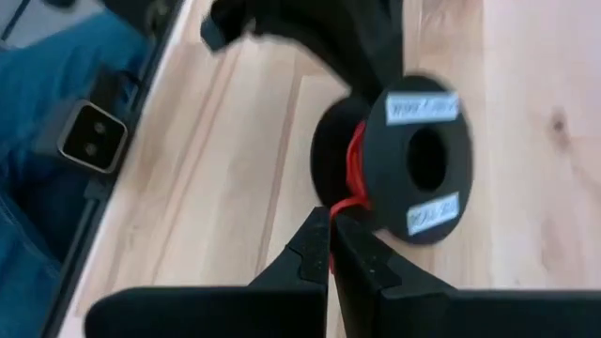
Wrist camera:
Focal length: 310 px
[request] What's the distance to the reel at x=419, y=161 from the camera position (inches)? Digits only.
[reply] 5.4
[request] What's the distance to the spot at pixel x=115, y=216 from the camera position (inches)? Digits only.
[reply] 9.3
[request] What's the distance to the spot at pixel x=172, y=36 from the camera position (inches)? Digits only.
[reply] 11.5
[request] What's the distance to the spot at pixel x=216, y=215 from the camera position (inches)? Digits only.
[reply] 8.5
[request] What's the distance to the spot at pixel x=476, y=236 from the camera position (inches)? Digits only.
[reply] 6.9
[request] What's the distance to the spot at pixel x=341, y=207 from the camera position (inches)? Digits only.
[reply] 4.8
